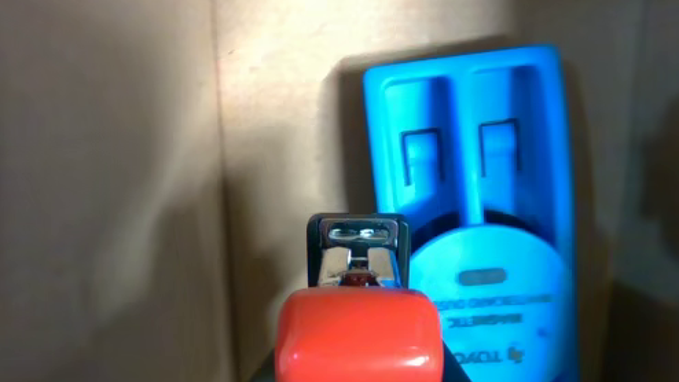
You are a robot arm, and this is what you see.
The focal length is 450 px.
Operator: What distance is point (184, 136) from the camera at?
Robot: 12.6 cm.
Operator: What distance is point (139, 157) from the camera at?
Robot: 10.2 cm.
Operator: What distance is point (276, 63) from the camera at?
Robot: 14.1 cm.
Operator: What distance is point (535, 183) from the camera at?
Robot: 11.7 cm.
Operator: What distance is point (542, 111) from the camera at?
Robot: 11.4 cm.
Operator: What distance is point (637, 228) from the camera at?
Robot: 13.4 cm.
